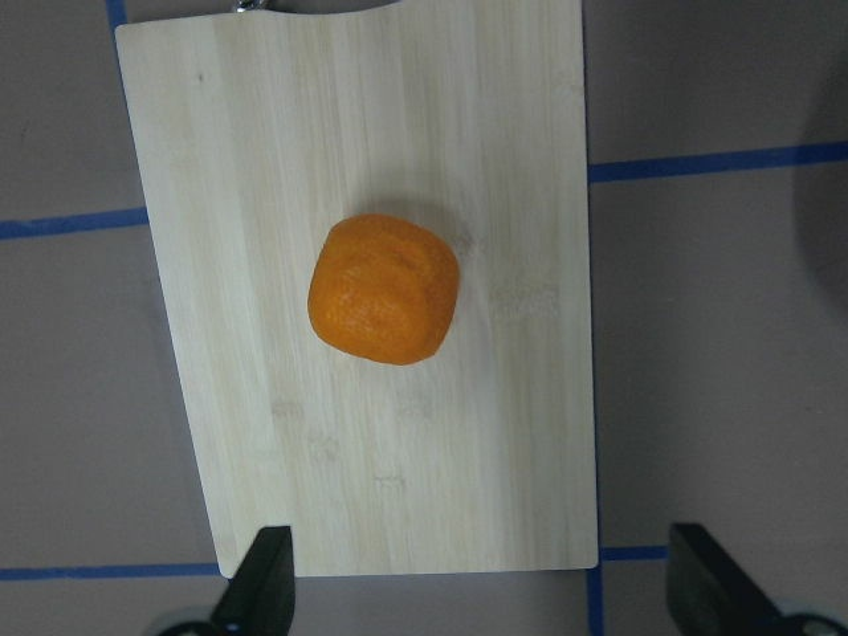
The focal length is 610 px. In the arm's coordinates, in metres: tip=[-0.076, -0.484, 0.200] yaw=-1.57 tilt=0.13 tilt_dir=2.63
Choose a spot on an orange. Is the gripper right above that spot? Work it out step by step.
Orange: at (384, 285)
Going straight down, the gripper lands at: (473, 341)
Error right in the picture ≈ -0.040 m
Error up in the picture ≈ 0.045 m
Picture right, in the arm's axes = (cos(yaw), sin(yaw)) = (cos(-1.57), sin(-1.57)) = (0.001, -1.000)
Picture up, in the arm's axes = (-sin(yaw), cos(yaw)) = (1.000, 0.001)
Move = error right · picture right + error up · picture up = -0.040 · (0.001, -1.000) + 0.045 · (1.000, 0.001) = (0.045, 0.040) m
Target = tip + move = (-0.076, -0.484) + (0.045, 0.040) = (-0.031, -0.444) m
Distance to move = √(0.045² + 0.040²) = 0.060 m
Lined up (within 0.02 m)? 0.060 ≥ 0.02, so no
